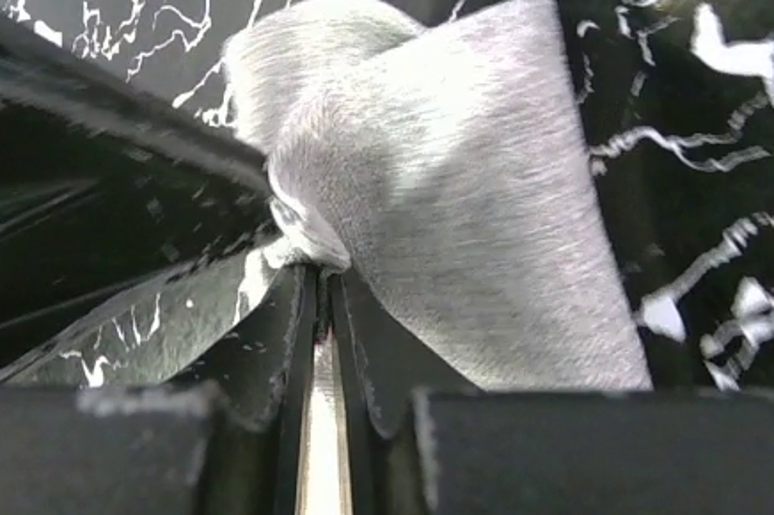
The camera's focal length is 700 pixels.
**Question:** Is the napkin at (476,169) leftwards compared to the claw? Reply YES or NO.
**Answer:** NO

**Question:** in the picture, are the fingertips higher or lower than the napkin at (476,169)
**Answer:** lower

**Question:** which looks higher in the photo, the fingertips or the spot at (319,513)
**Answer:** the fingertips

